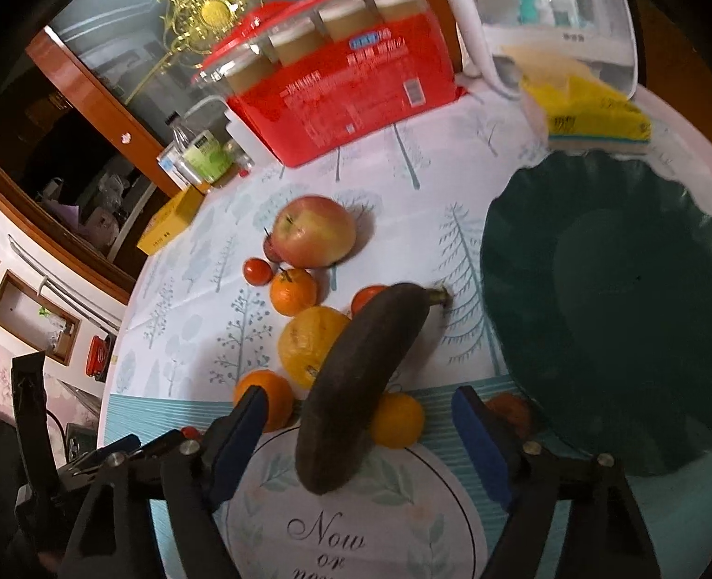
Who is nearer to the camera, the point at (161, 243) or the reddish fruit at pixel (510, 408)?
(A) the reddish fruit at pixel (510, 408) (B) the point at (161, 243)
A
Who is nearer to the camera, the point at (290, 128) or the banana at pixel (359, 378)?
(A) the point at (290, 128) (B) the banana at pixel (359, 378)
B
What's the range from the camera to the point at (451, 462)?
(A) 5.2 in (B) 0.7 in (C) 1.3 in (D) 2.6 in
A
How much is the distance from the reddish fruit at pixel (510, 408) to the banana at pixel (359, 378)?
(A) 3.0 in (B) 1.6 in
A
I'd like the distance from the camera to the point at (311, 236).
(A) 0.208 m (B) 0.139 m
A
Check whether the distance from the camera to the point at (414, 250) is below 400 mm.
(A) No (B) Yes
B
